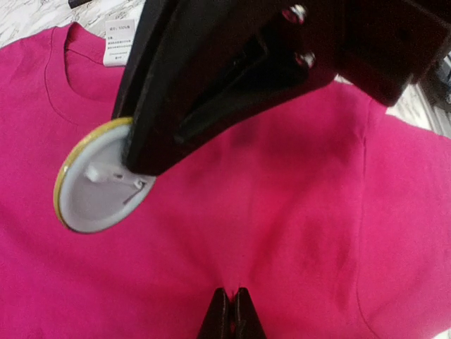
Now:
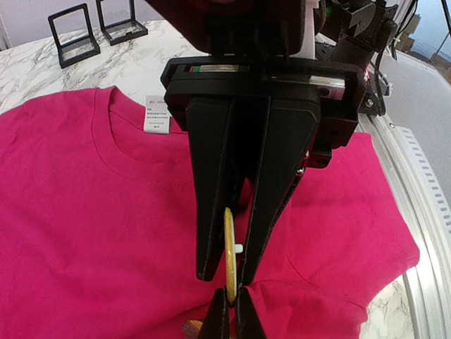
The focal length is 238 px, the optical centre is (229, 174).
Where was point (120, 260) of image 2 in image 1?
[128, 302]
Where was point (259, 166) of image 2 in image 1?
moved
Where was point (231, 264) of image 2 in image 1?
moved
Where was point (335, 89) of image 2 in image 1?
moved
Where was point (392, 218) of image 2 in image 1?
out of view
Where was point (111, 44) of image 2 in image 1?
out of view
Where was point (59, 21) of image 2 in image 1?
out of view
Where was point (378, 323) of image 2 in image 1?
out of view
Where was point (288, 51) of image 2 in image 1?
moved
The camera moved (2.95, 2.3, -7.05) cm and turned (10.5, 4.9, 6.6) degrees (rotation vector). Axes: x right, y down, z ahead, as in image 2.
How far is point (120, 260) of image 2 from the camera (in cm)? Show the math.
Match in image 1: (128, 302)
Lens distortion: too large to triangulate
Estimated depth ≈ 15.1 cm
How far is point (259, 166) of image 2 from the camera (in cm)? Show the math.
Match in image 1: it moved, so can't triangulate
Estimated depth ≈ 9.1 cm
